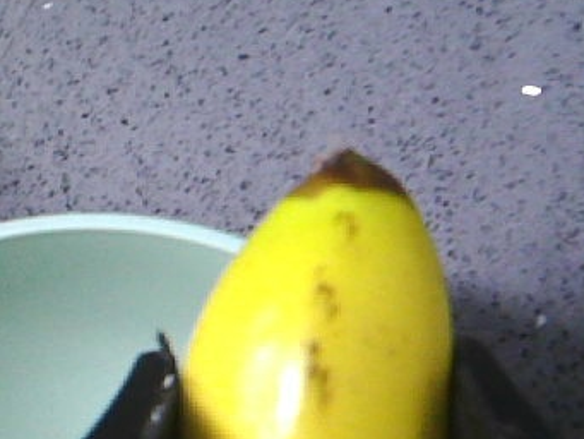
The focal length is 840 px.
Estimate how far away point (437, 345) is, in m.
0.108
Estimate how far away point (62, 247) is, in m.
0.166
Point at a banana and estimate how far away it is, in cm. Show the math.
Location: (315, 371)
Endpoints: (182, 373), (448, 392)
Span in pixels = √((448 - 182)² + (392 - 373)²) = 267 px
Physical span ≈ 3.3 cm
Depth = focal length × physical span / span in pixels = 840 × 3.3 / 267 = 10.4 cm
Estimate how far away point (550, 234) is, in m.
0.237
